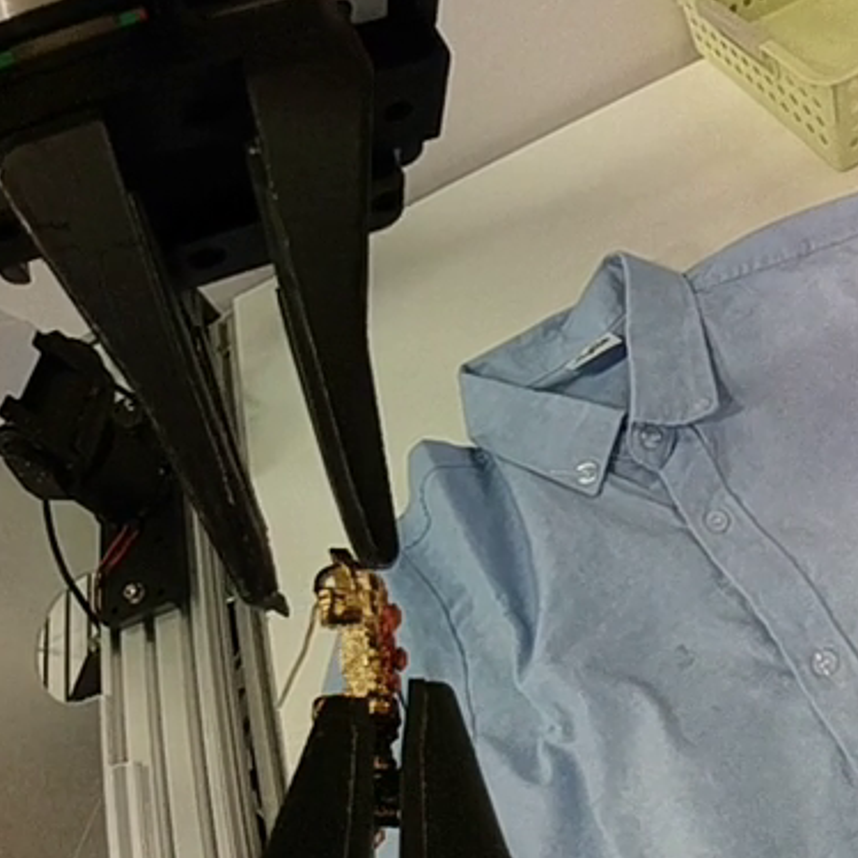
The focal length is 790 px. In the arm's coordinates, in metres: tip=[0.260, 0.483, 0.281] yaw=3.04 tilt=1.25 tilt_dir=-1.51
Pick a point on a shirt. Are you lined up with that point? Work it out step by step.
Shirt: pixel (762, 579)
Where the gripper would land if it went straight down: (646, 838)
Gap right in the image: about 0.072 m
Gap up in the image: about 0.107 m
Image right, in the arm's axes = (cos(yaw), sin(yaw)) = (cos(3.04), sin(3.04)) = (-0.995, 0.101)
Image up, in the arm's axes = (-sin(yaw), cos(yaw)) = (-0.101, -0.995)
Move = gap right * image right + gap up * image up = 0.072 * (-0.995, 0.101) + 0.107 * (-0.101, -0.995) = (-0.082, -0.099) m
Target = tip + move = (0.260, 0.483) + (-0.082, -0.099) = (0.178, 0.384) m
Length of the move = sqrt((-0.082)^2 + (-0.099)^2) = 0.129 m
Lined up (within 0.02 m)? 0.129 >= 0.02, so no
